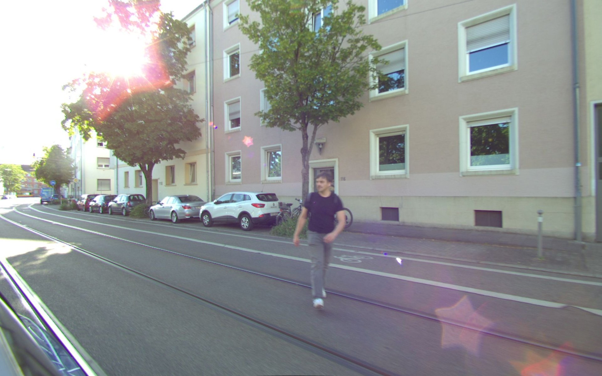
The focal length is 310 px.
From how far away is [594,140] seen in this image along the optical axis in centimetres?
841

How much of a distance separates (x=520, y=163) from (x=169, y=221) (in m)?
15.5

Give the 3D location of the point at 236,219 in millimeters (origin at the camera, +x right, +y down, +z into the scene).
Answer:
(-2463, 1312, 12956)

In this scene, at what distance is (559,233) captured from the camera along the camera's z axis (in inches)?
349

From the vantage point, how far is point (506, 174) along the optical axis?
969 centimetres

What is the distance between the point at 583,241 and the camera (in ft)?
27.6

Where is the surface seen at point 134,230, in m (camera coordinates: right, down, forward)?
(-7.30, 1.90, 14.08)

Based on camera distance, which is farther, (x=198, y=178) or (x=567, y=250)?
(x=198, y=178)

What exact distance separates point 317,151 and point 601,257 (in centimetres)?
1023

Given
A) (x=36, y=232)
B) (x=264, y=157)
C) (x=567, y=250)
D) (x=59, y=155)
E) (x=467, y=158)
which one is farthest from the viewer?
(x=59, y=155)

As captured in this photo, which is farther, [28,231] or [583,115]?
[28,231]

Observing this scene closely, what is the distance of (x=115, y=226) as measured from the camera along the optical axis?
54.1 ft

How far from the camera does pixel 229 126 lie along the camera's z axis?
64.9 ft

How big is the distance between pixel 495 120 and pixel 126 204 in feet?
71.8

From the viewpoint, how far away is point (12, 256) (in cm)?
784

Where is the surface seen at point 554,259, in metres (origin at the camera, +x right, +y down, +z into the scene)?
(5.62, 1.54, 6.82)

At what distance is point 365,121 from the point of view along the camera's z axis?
514 inches

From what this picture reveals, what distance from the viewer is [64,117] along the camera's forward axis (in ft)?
59.9

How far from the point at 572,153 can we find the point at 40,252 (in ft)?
48.5

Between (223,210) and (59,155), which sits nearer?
(223,210)

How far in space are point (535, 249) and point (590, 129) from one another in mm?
3658

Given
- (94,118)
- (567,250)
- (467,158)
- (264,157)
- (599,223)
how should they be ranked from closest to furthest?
1. (567,250)
2. (599,223)
3. (467,158)
4. (264,157)
5. (94,118)

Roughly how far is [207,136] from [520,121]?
16.9 metres
